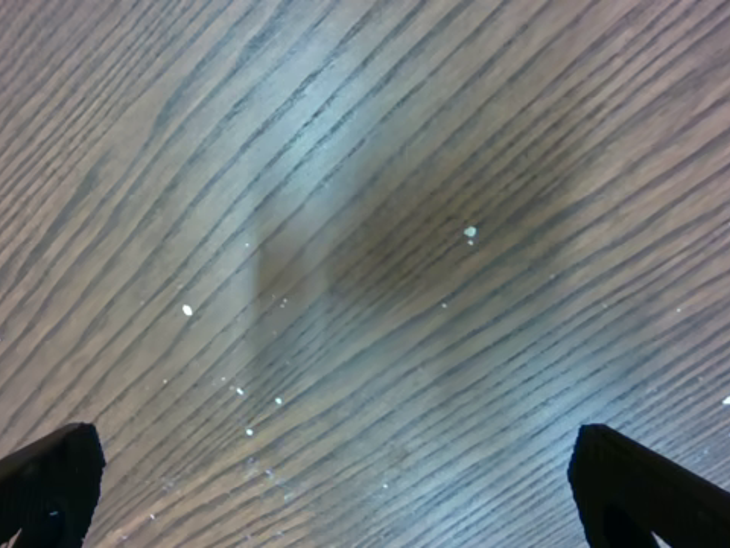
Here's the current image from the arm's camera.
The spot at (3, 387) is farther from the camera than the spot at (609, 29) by 4 cm.
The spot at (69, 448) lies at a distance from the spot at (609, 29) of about 20 cm.
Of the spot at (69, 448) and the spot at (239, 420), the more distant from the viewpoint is the spot at (239, 420).
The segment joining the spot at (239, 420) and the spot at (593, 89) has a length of 19 cm.
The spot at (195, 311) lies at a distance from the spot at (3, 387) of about 10 cm.
